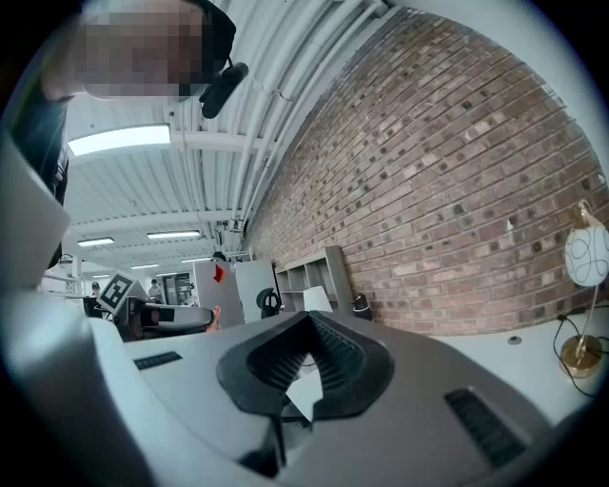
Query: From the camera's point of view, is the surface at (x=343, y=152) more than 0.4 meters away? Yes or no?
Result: Yes.
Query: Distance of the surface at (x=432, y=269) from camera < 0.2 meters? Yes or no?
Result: No.
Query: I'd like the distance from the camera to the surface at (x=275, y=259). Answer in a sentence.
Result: Its depth is about 2.00 meters.
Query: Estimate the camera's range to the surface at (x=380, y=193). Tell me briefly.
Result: Depth: 0.67 meters.
